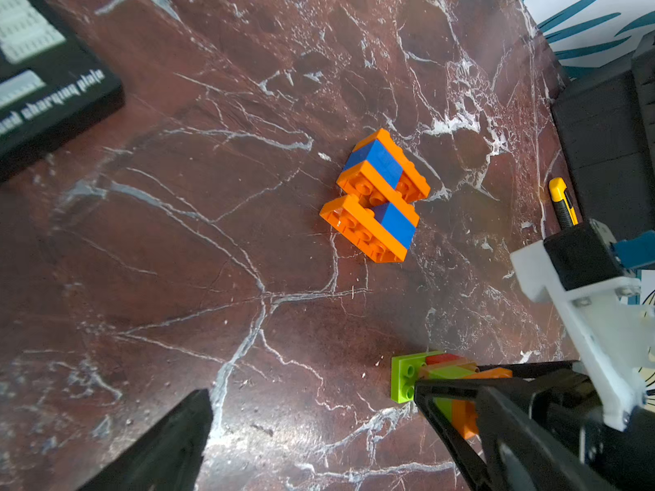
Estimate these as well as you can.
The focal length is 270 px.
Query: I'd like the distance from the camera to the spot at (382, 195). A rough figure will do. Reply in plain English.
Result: Maybe 20 cm.
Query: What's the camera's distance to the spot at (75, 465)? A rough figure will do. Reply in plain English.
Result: 13 cm.
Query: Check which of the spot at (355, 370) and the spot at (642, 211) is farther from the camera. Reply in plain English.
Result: Farther: the spot at (642, 211)
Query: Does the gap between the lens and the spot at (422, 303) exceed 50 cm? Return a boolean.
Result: false
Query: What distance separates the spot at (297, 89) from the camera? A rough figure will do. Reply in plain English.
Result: The camera is 20 cm from the spot at (297, 89).
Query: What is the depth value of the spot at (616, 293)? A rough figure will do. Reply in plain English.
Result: I'd say 13 cm.
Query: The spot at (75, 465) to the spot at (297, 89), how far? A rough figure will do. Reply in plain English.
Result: Somewhere around 23 cm.
